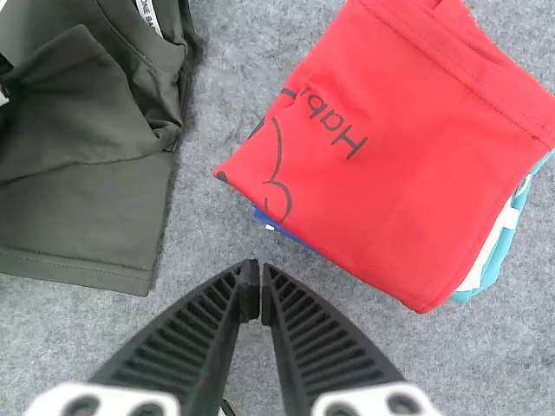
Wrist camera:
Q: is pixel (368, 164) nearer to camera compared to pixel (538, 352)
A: Yes.
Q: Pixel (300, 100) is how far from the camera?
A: Approx. 24.7 cm.
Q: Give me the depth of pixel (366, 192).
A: Approx. 22.2 cm.
